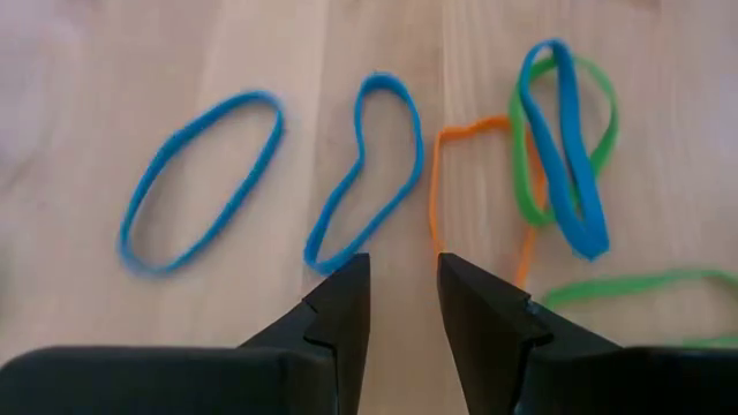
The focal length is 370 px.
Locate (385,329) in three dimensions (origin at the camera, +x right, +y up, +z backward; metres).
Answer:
(0.004, -0.039, -0.122)

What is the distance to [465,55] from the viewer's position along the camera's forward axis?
0.149m

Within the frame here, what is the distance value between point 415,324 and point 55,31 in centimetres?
18.2

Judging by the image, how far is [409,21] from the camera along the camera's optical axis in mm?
153

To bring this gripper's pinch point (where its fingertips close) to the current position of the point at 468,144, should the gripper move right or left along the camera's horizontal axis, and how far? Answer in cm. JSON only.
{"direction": "right", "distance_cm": 2.6}

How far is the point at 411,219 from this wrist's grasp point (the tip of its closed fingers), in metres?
0.027

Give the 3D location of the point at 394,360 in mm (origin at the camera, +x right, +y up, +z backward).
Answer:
(7, -48, -120)

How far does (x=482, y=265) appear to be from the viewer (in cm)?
12.8

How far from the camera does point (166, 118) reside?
0.141m

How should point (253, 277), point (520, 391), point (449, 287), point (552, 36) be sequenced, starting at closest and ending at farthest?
point (520, 391)
point (449, 287)
point (253, 277)
point (552, 36)

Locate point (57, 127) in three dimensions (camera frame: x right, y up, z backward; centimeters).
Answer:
(-11.9, 3.2, -13.9)

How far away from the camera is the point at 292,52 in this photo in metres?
0.149

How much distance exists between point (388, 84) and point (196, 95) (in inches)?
2.91

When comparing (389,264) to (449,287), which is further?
(389,264)

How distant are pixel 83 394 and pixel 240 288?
0.091m

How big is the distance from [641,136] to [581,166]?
0.100 feet

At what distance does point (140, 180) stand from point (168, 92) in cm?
3.6

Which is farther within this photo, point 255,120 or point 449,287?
point 255,120

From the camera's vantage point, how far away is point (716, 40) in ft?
0.502

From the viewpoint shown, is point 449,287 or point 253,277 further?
point 253,277

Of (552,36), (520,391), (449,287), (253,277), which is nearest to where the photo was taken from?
(520,391)

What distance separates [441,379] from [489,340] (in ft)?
0.169

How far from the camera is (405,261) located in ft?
0.419

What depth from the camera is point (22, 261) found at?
0.126m

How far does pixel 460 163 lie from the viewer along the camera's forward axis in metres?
0.137

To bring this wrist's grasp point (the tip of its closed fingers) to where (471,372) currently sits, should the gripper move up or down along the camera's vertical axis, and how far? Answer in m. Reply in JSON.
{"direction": "down", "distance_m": 0.018}

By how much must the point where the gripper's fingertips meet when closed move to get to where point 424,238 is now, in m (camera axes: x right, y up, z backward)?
(0.008, 0.010, -0.020)
